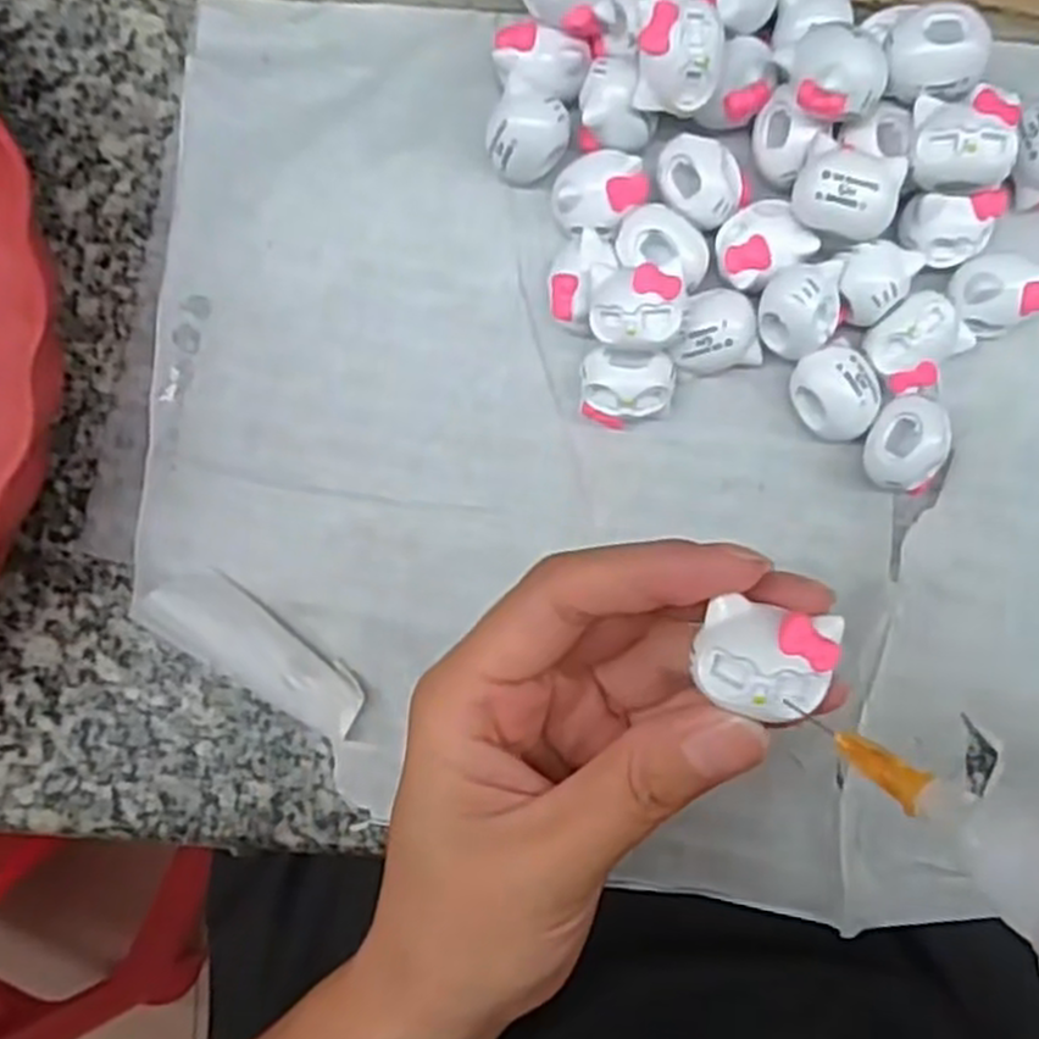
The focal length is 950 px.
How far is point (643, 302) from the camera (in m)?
0.232
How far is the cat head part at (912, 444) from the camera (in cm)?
25.3
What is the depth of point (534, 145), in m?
0.247
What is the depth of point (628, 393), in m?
0.247
